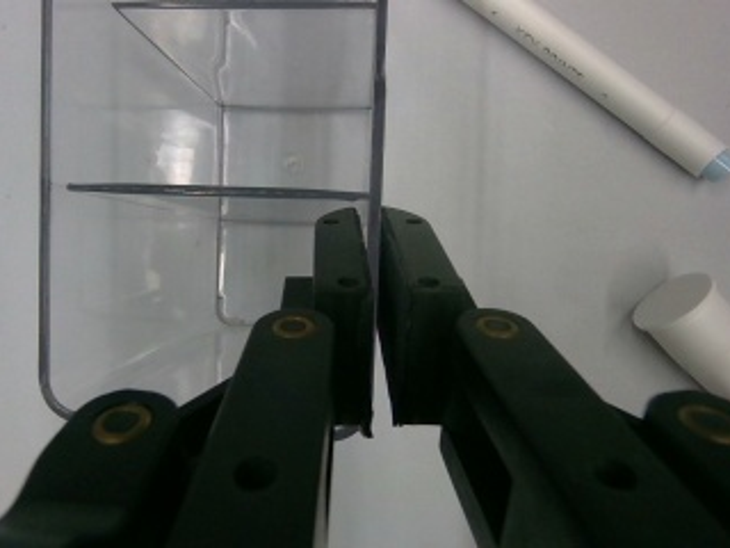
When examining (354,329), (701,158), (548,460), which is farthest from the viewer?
(701,158)

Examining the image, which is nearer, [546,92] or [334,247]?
[334,247]

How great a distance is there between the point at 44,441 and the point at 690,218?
0.26 meters

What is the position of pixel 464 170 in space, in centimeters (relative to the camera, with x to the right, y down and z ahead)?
(3.6, -3.8, 18.4)

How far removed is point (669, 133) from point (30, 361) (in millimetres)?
254

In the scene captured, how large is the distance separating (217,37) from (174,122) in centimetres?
3.6

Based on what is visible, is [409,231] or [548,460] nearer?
[548,460]

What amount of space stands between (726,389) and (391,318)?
0.460 ft

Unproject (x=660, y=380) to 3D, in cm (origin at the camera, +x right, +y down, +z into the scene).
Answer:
(10.8, 3.9, 18.8)

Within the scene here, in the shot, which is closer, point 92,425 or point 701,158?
point 92,425

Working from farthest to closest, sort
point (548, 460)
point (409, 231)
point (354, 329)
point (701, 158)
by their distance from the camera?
point (701, 158), point (409, 231), point (354, 329), point (548, 460)

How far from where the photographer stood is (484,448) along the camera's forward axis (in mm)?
73

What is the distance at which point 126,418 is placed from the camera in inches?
2.37

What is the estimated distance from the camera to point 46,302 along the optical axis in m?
0.09

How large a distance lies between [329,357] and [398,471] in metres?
0.14

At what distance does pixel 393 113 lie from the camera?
0.18 metres

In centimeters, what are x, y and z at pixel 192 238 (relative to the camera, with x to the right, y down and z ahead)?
(-6.5, -1.3, 18.3)

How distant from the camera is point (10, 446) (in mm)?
194

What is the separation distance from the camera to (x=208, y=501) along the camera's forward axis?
0.05 m

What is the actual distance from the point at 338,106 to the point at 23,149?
128mm

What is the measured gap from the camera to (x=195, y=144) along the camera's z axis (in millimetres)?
185

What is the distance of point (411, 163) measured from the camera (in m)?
0.18

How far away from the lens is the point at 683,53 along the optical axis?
18.1 cm
